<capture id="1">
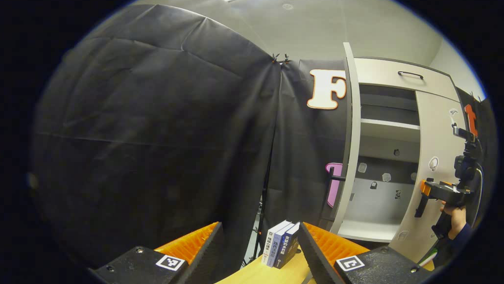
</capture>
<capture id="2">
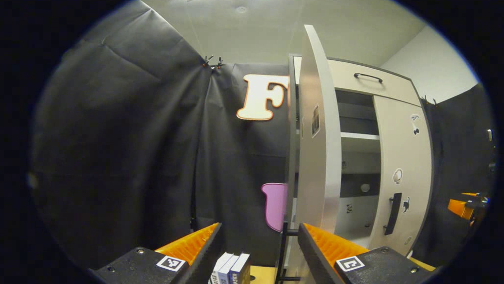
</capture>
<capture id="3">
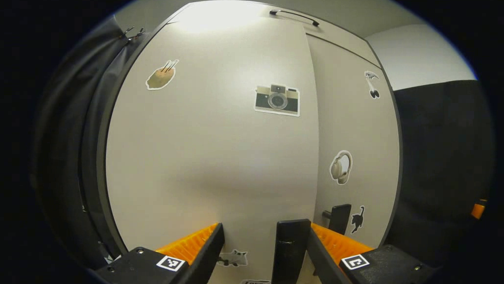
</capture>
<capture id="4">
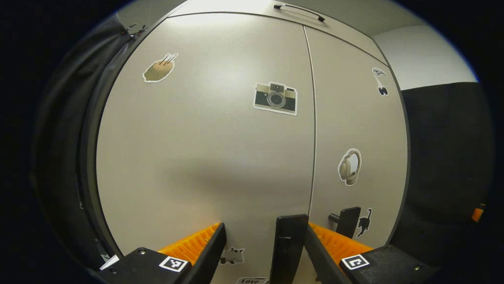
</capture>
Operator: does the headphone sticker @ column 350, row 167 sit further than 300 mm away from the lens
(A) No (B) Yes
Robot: (A) No
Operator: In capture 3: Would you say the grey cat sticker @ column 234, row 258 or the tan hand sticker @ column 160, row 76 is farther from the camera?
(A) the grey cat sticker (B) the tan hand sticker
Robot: (B) the tan hand sticker
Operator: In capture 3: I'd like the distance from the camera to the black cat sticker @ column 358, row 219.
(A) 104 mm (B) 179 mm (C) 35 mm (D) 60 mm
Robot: (B) 179 mm
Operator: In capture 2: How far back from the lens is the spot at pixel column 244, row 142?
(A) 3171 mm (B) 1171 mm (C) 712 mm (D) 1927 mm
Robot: (C) 712 mm
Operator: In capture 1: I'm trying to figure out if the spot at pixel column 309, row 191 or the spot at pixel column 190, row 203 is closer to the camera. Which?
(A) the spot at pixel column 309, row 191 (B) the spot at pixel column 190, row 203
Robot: (B) the spot at pixel column 190, row 203
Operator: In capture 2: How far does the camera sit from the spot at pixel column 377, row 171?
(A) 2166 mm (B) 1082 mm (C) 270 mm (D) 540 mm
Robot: (D) 540 mm
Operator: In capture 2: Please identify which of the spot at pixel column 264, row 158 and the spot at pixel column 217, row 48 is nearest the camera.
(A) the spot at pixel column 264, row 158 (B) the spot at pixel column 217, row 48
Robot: (A) the spot at pixel column 264, row 158
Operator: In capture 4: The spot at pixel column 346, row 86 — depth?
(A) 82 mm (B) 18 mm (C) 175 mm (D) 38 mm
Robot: (C) 175 mm
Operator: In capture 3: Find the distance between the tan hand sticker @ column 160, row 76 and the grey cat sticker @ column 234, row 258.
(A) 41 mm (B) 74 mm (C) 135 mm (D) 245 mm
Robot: (D) 245 mm
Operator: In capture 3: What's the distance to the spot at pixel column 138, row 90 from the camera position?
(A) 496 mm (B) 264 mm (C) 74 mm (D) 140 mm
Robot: (D) 140 mm
